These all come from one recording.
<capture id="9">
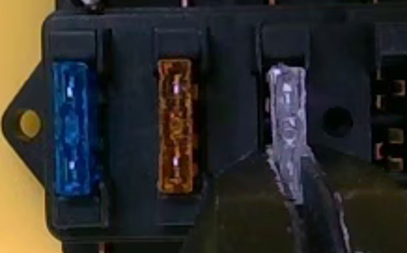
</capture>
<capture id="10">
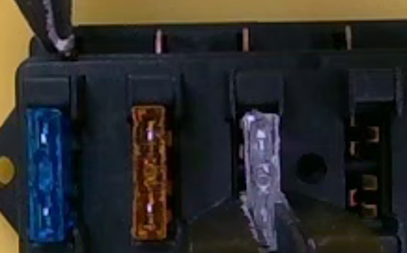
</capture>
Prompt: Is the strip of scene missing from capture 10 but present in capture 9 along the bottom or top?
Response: Bottom

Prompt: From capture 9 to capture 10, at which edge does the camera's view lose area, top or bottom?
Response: Bottom

